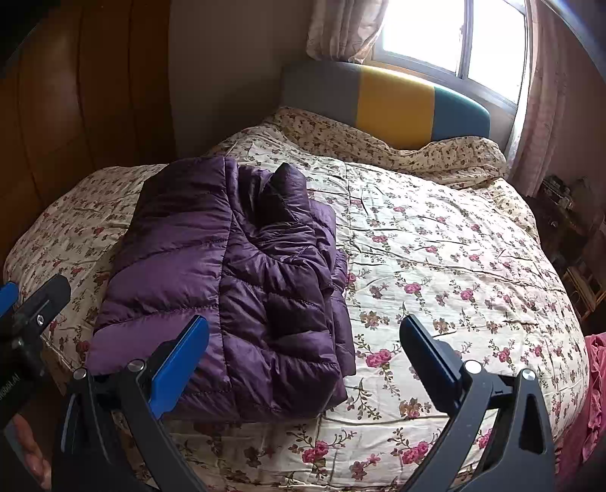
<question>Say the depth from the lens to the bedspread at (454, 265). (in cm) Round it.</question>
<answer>The camera is 34 centimeters from the bedspread at (454, 265).</answer>
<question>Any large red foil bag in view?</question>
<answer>No.</answer>
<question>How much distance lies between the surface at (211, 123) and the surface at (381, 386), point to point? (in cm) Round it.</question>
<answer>Looks like 166 centimeters.</answer>
